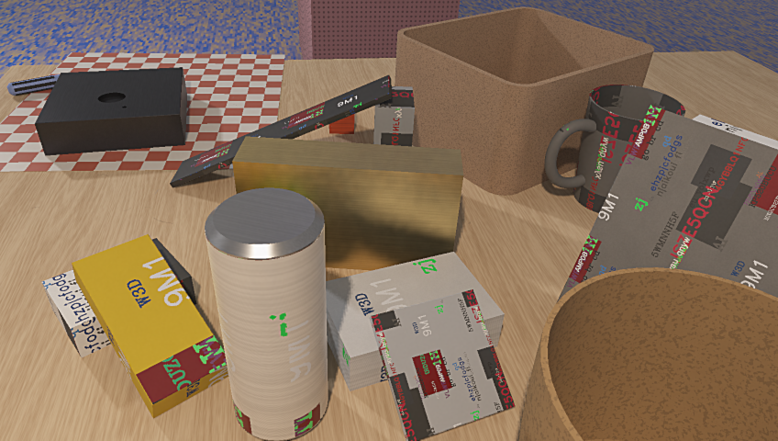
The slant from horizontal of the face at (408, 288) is 0°.
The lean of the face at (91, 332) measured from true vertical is 0°.
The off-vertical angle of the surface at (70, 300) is 90°.
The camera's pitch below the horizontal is 35°.
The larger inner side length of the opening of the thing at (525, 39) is 7.8in.
